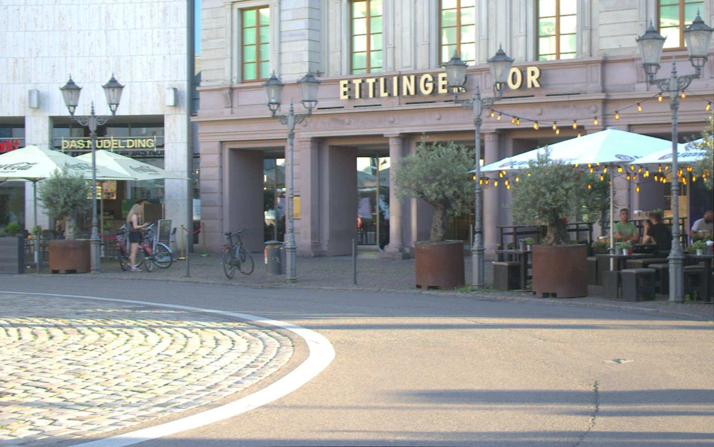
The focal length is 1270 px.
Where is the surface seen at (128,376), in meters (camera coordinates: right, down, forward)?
(-1.91, 1.31, 10.75)

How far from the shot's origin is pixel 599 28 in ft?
103

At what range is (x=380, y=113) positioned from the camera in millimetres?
34157

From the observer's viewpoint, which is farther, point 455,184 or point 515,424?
point 455,184

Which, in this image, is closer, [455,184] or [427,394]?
[427,394]

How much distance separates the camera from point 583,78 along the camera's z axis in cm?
3085

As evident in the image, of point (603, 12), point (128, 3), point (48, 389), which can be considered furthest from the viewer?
point (128, 3)

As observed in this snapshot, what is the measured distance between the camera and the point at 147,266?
30.6 meters

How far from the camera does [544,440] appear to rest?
814 cm

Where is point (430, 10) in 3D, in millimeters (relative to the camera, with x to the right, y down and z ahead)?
(2022, -5536, 34225)

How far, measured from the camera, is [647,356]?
12.6 meters

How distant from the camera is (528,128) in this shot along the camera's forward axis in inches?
1268

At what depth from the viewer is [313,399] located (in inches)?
379

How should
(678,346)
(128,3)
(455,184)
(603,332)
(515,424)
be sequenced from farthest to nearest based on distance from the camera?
(128,3) → (455,184) → (603,332) → (678,346) → (515,424)

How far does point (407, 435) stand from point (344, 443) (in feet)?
1.71

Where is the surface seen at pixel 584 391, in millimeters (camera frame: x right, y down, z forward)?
(1858, 1383, 10284)

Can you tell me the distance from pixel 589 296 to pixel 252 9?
18391mm

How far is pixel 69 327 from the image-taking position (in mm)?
15342

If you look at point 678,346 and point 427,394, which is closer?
point 427,394

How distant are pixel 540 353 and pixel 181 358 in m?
3.61

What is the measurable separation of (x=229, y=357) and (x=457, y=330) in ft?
12.8

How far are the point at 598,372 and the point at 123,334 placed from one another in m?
5.60

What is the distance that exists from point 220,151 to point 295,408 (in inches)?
1138
